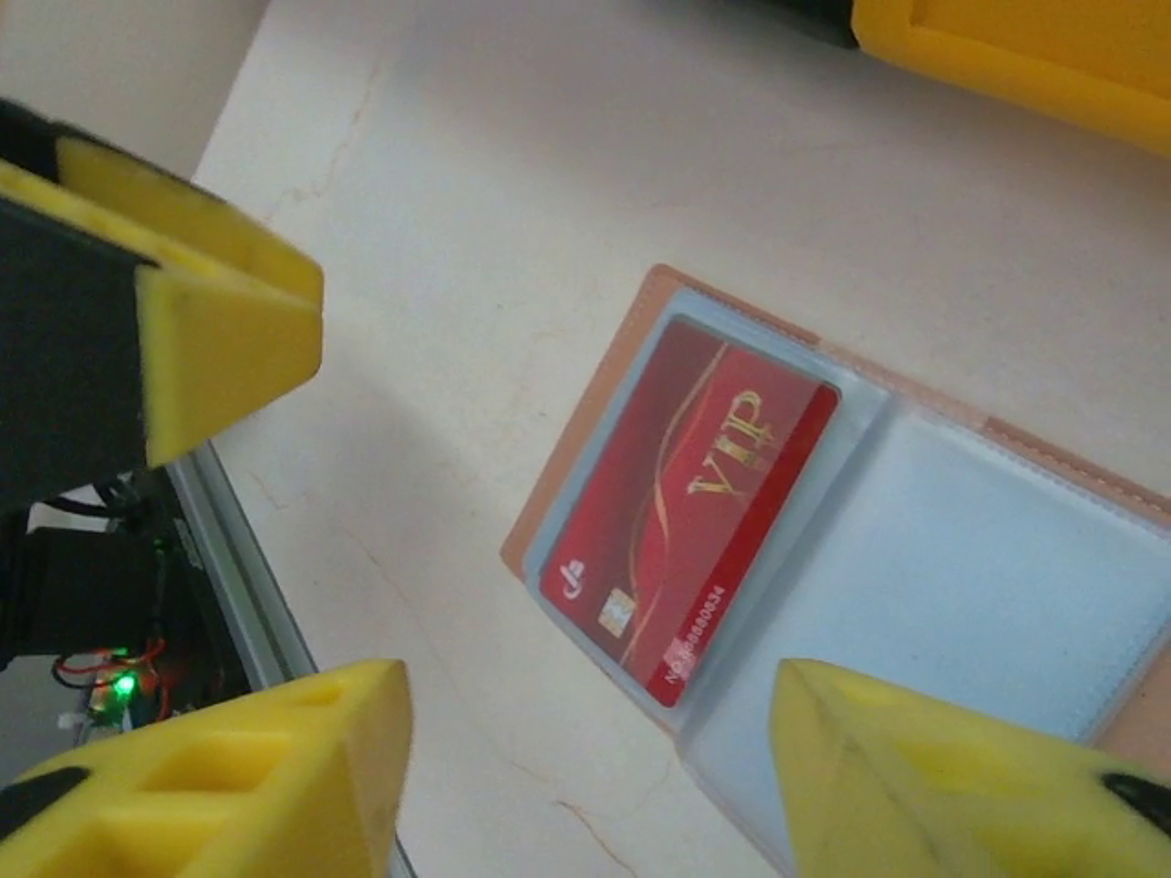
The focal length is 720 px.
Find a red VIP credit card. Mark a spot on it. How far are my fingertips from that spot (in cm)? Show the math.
Where the fingertips would meet: pixel (592, 696), depth ≈ 9.4 cm
Red VIP credit card: pixel (721, 425), depth ≈ 17.8 cm
Forward = object depth - fingertip depth = 17.8 - 9.4 = 8.4 cm
Right of the fingertips ≈ 3.3 cm
Down from the fingertips ≈ -3.7 cm
Distance = sqrt(forward^2 + right^2 + down^2) = sqrt(8.4^2 + 3.3^2 + (-3.7)^2) = 9.8 cm
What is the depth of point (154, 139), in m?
0.543
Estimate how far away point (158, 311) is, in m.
0.116
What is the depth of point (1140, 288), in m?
0.137
